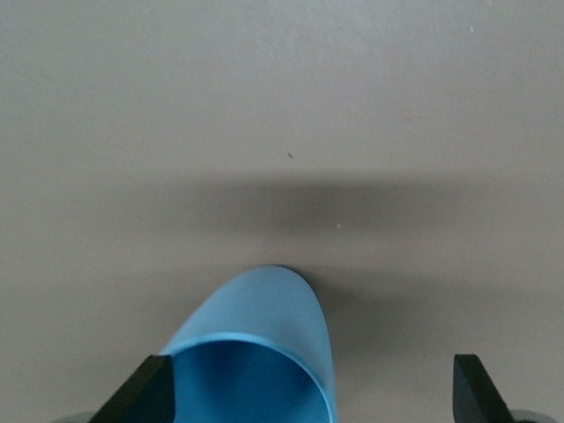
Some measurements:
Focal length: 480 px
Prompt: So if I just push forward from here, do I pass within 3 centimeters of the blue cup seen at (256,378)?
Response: no

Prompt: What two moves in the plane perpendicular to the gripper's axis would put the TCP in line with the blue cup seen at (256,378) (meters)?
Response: Move the gripper 0.037 meters to the left and 0.048 meters down.

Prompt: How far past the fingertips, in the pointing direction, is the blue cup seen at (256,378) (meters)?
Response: About 0.084 meters, forward only.

